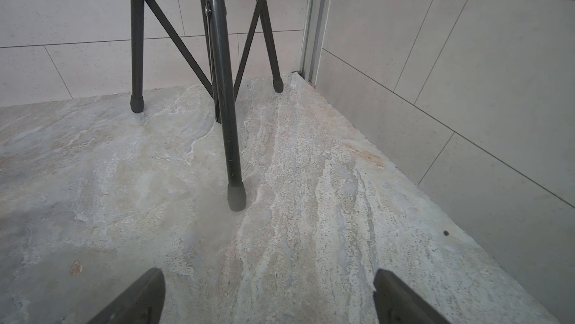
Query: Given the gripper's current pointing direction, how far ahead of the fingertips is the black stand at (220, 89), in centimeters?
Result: About 12.0 cm
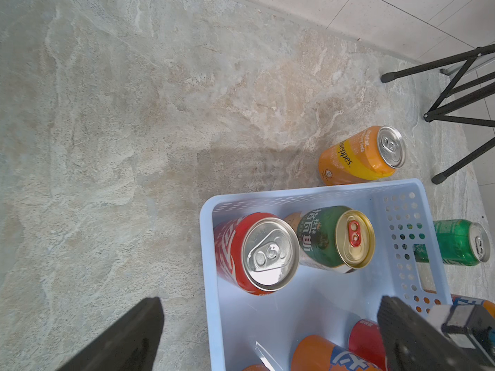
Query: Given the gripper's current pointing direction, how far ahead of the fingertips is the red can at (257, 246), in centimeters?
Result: About 7.7 cm
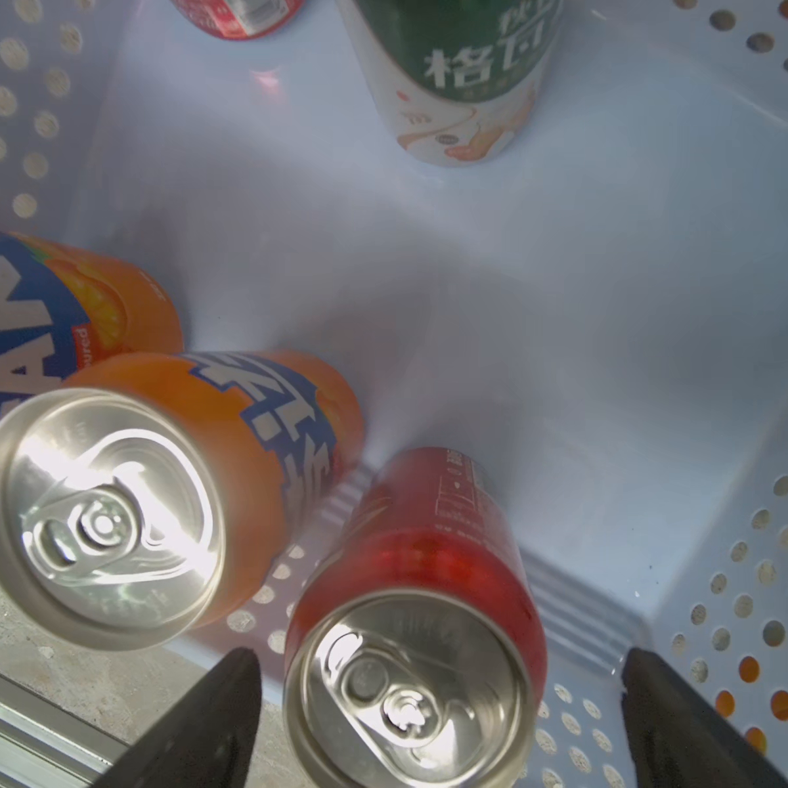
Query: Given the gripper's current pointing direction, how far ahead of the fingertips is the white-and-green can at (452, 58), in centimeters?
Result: About 6.6 cm
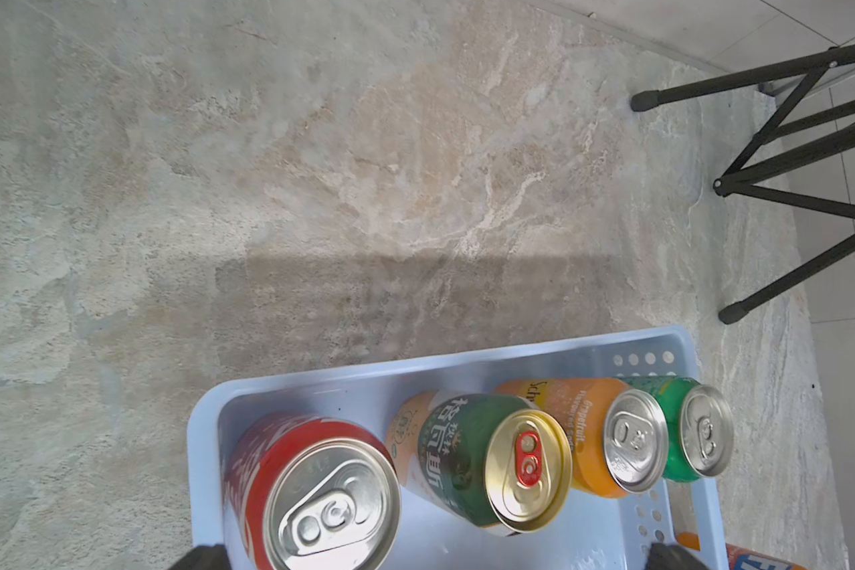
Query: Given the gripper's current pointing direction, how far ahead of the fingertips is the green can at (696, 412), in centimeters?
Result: About 15.8 cm
